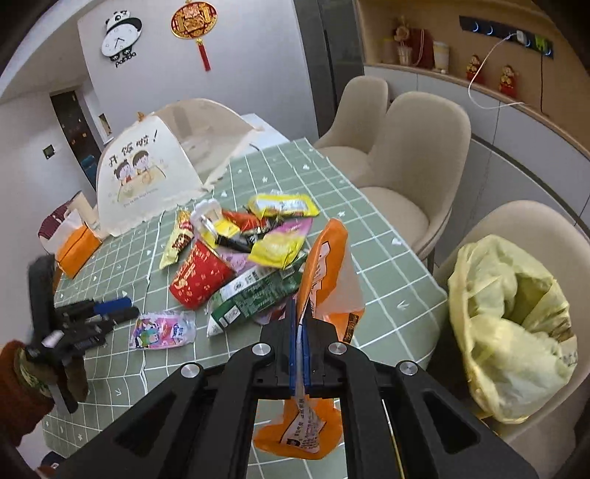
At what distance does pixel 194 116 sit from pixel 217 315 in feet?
2.494

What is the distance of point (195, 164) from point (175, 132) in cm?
19.2

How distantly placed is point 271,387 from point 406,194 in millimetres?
986

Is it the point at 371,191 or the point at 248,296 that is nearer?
the point at 248,296

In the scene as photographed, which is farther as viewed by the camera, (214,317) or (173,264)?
(173,264)

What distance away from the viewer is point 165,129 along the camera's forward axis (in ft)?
1.569

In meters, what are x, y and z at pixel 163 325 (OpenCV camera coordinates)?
(-0.197, 0.115, 0.284)

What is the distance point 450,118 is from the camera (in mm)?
538

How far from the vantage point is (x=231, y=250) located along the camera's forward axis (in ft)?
1.139

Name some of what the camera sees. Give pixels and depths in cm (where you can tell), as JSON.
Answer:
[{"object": "orange bag", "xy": [324, 272], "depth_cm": 12.6}, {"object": "yellow plastic bag", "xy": [509, 331]}, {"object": "pink wrapper", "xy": [162, 328], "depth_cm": 28.1}, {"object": "green checked table", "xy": [368, 235], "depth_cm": 34.3}, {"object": "red pouch", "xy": [201, 276], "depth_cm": 28.0}, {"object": "cream food cover", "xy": [147, 173], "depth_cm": 48.7}]

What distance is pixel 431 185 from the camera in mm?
710

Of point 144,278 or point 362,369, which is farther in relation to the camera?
point 144,278

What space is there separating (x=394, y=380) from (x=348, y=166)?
1.136 meters

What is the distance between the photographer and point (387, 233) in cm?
34.1

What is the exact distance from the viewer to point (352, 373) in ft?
0.213

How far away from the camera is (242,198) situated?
1.547 feet

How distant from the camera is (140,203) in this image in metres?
0.499

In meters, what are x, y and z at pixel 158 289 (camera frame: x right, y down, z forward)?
(-0.239, 0.073, 0.341)
